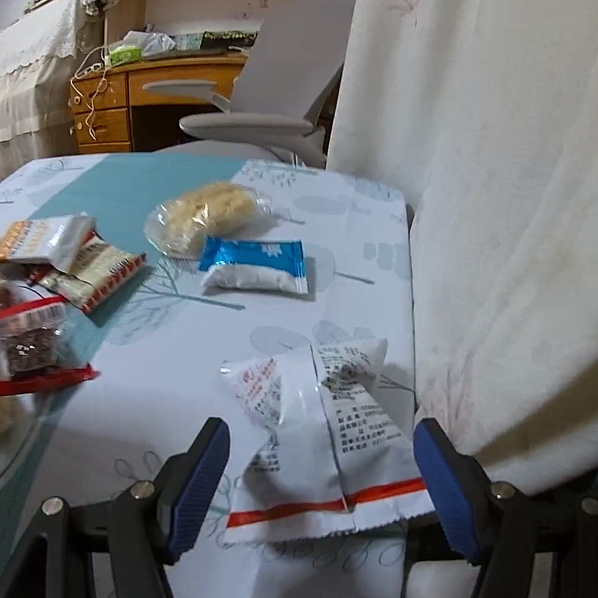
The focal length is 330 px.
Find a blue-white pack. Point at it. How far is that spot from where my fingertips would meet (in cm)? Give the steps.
Where the fingertips would meet: pixel (325, 427), depth ≈ 12.9 cm
Blue-white pack: pixel (233, 263), depth ≈ 22.6 cm
Ahead = object depth − fingertip depth = 22.6 − 12.9 = 9.7 cm
Right of the fingertips ≈ -6.4 cm
Down from the fingertips ≈ -8.7 cm
Total distance = √(ahead² + right² + down²) = √(9.7² + (-6.4)² + (-8.7)²) = 14.5 cm
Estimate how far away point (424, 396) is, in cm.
18.6
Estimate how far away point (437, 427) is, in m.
0.105
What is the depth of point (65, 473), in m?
0.132
